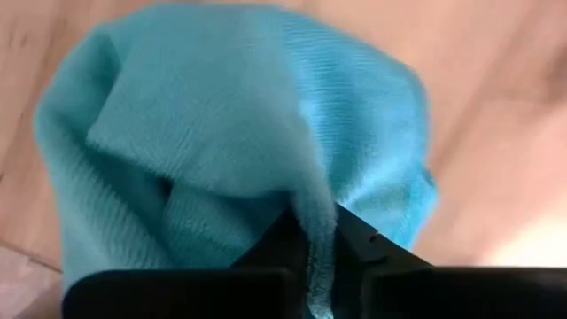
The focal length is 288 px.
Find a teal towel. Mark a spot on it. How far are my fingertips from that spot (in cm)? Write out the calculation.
Where the fingertips would meet: pixel (316, 209), depth ≈ 10.9 cm
Teal towel: pixel (317, 232), depth ≈ 8.3 cm
Ahead = object depth - fingertip depth = 8.3 - 10.9 = -2.6 cm
Right of the fingertips ≈ -0.2 cm
Down from the fingertips ≈ 0.2 cm
Straight-line distance = √(ahead² + right² + down²) = √((-2.6)² + (-0.2)² + 0.2²) = 2.6 cm
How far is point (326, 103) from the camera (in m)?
0.122
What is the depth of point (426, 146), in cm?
13.6
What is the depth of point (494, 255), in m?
0.150
